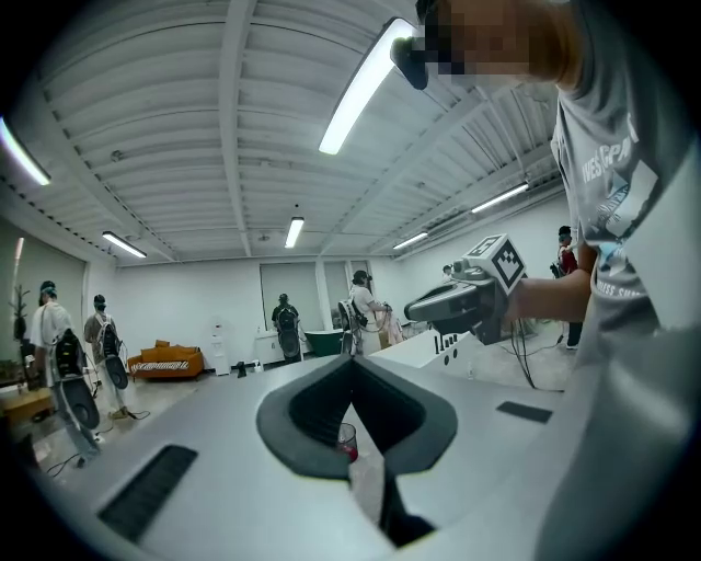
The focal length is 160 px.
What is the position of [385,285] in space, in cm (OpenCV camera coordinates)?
(111.3, 21.1, 539.4)

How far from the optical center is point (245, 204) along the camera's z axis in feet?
7.105

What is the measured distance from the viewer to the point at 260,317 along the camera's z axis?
3.824 metres

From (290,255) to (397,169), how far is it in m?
3.492

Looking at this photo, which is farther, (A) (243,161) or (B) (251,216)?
(B) (251,216)

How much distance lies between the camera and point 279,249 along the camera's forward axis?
13.890 feet

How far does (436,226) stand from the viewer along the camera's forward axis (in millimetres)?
4136

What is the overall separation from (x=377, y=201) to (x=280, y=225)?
191.6 centimetres

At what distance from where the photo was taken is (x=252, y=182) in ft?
5.841

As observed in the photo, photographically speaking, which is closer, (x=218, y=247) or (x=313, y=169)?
(x=313, y=169)

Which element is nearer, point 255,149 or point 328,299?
point 255,149

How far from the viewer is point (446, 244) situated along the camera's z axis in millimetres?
4591

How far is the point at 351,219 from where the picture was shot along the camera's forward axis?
308.0 centimetres

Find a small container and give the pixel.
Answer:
(346, 439)

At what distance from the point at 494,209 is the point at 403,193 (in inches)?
109.05

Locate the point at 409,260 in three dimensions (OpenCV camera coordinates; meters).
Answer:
(2.056, -0.673, 5.684)

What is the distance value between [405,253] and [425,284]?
4.116ft

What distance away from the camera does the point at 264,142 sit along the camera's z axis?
1.288m
